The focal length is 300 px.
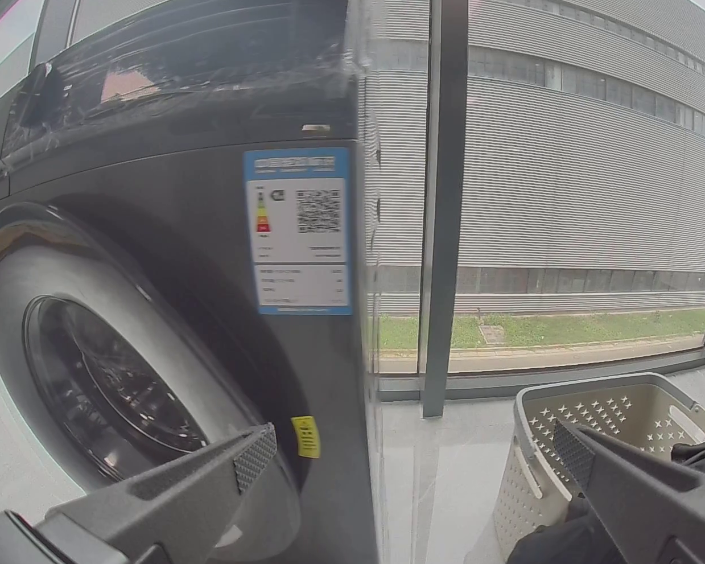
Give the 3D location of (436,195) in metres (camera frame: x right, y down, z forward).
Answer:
(0.189, -0.200, 0.640)

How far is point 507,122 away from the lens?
690 millimetres

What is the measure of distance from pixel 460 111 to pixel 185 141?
0.604 meters

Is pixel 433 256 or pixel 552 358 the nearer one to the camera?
pixel 433 256

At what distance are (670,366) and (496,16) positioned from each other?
149.6 centimetres

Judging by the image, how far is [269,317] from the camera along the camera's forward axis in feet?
0.684

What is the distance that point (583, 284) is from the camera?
2.662 ft

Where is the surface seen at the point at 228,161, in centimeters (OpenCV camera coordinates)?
(-8.0, -7.5, 17.6)

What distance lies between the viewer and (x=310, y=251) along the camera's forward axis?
0.622 ft

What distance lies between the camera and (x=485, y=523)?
0.497 meters

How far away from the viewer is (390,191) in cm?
79.1

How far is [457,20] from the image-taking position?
500mm

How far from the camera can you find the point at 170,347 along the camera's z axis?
7.13 inches

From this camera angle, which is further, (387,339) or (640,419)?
(387,339)

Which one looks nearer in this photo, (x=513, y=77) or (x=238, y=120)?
(x=238, y=120)

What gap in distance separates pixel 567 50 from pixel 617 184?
45.7 centimetres

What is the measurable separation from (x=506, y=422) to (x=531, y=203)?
27.06 inches

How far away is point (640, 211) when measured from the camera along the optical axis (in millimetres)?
695

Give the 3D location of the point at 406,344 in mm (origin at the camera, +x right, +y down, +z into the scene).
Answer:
(172, 205, 938)

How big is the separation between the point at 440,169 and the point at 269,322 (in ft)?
1.839

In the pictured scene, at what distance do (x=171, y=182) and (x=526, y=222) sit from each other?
0.883 m

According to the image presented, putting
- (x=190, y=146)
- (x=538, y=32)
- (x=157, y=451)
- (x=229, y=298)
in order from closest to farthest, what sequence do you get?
(x=190, y=146) → (x=229, y=298) → (x=157, y=451) → (x=538, y=32)

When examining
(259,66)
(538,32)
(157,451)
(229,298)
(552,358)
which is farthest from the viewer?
(552,358)
